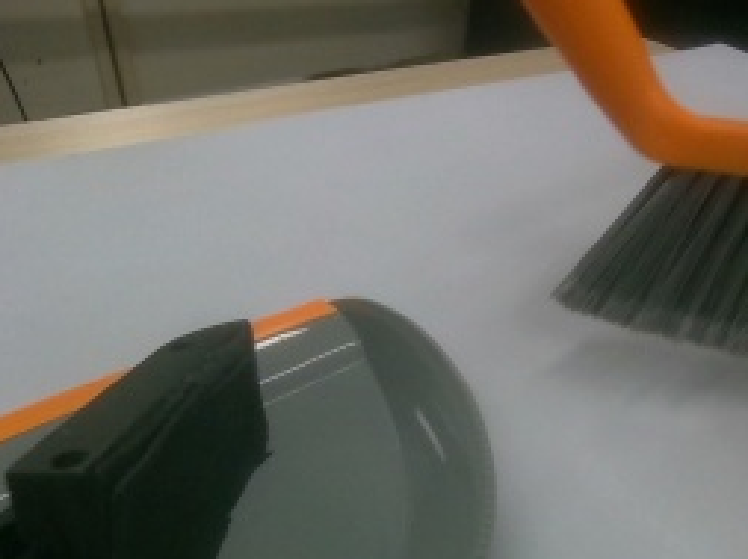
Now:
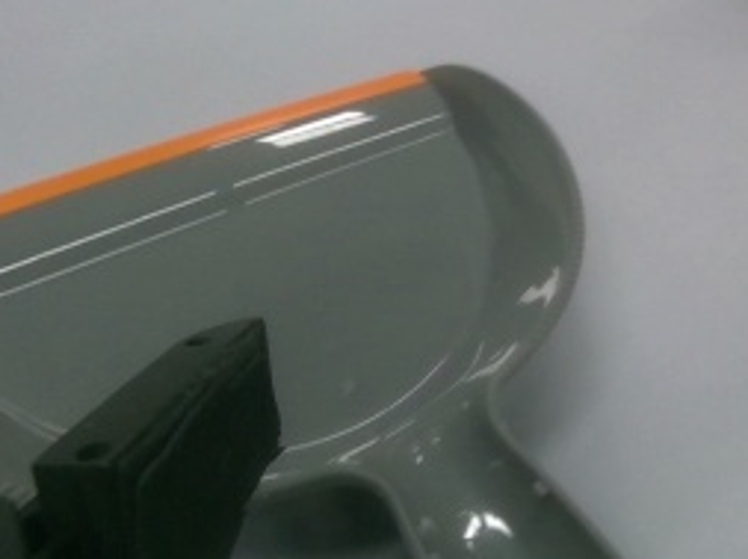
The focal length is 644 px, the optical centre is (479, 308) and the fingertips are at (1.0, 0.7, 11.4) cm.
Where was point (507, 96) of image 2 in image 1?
[407, 326]
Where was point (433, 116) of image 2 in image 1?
[346, 344]
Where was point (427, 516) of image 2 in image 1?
out of view
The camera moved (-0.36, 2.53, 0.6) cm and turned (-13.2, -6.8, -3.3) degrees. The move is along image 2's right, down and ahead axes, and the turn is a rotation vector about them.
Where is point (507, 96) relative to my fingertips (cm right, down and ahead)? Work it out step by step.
In image 1: (407, 326)
Lens distortion: small
Corrected for the turn = (407, 326) rotated by (13.2, 6.8, 3.3) degrees = (487, 174)
Disparity in y = 174 - 96 = 78 px
Pixels from centre = 174 - 308 = -134 px
Depth = (focal length * move down - pixels from centre * move ahead) / disparity = (644 * 2.53 - (-134) * 0.6) / 78 = (1629.32 - (-80.4)) / 78 = 1709.72 / 78 = 21.9 cm
Right of the camera = (x - centre x) * depth / focal length = (507 - 479) * 21.9 / 644 = 1.0 cm
Down from the camera = (y - centre y) * depth / focal length = (96 - 308) * 21.9 / 644 = -7.2 cm
From the fingertips = (right, down, depth) - fingertips = (1.0, -7.2, 21.9) - (1.0, 0.7, 11.4) = (0.0, -7.9, 10.5) cm
Would closing now pinch that exact spot? no
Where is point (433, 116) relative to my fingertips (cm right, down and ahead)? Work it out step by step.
In image 1: (346, 344)
Lens distortion: small
Corrected for the turn = (346, 344) rotated by (13.2, 6.8, 3.3) degrees = (426, 189)
Disparity in y = 189 - 116 = 73 px
Pixels from centre = 189 - 308 = -119 px
Depth = (focal length * move down - pixels from centre * move ahead) / disparity = (644 * 2.53 - (-119) * 0.6) / 73 = (1629.32 - (-71.4)) / 73 = 1700.72 / 73 = 23.3 cm
Right of the camera = (x - centre x) * depth / focal length = (433 - 479) * 23.3 / 644 = -1.7 cm
Down from the camera = (y - centre y) * depth / focal length = (116 - 308) * 23.3 / 644 = -6.9 cm
From the fingertips = (right, down, depth) - fingertips = (-1.7, -6.9, 23.3) - (1.0, 0.7, 11.4) = (-2.7, -7.6, 11.9) cm
Would closing now pinch that exact spot? no
